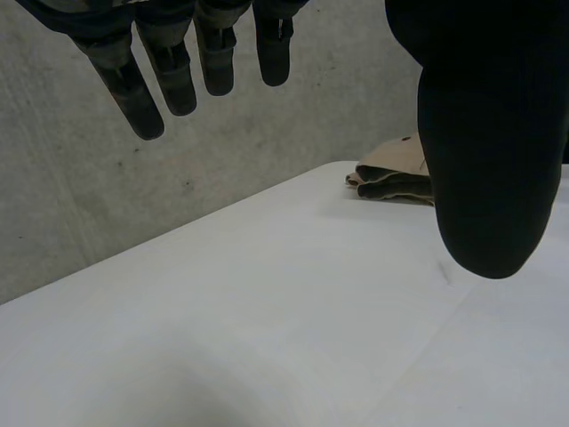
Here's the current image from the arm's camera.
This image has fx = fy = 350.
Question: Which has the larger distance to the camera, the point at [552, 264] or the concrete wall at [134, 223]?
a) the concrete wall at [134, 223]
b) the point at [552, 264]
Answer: a)

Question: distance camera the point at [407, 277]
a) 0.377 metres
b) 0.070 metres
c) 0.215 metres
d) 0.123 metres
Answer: a)

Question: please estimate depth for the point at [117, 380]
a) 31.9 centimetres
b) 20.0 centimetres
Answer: a)

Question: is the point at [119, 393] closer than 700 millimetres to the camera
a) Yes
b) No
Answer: a)

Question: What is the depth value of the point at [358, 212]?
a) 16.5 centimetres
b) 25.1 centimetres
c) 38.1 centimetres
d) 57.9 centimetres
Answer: d)

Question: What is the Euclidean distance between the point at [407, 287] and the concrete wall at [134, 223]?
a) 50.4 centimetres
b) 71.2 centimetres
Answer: a)

